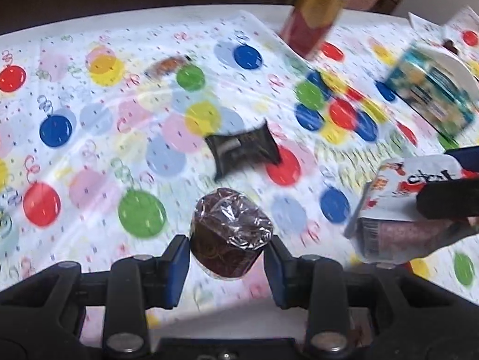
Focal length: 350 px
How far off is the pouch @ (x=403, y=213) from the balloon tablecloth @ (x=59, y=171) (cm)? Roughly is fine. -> Somewhere around 31 cm.
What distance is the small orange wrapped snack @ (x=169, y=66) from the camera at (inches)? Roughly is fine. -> Somewhere near 17 in.
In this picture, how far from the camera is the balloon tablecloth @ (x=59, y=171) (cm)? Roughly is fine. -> I'd say 33 cm.
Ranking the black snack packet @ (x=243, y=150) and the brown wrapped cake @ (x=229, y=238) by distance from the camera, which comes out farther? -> I'd go with the black snack packet.
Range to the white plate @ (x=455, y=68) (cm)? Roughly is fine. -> Approximately 44 cm.
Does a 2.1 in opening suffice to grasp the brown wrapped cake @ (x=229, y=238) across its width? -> Yes.
